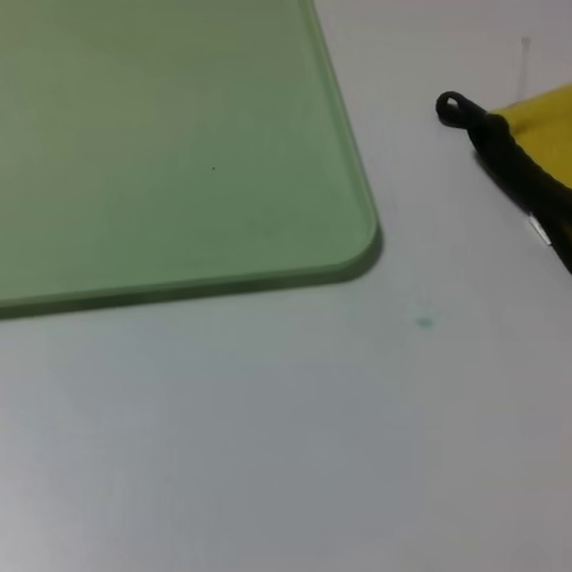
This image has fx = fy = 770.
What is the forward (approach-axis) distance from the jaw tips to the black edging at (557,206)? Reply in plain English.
Roughly 316 millimeters.
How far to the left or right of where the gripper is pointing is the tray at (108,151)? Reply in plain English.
Approximately 83 millimeters to the left.
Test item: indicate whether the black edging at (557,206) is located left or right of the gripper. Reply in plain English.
Pretty sure it's right.
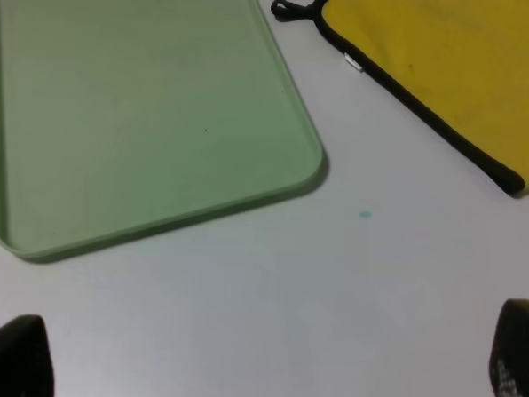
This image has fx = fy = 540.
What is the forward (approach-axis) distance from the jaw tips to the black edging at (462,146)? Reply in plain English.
Roughly 327 millimeters.
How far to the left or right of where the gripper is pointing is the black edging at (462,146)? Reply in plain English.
Approximately 173 millimeters to the right.
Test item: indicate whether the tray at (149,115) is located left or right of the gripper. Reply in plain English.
Pretty sure it's left.
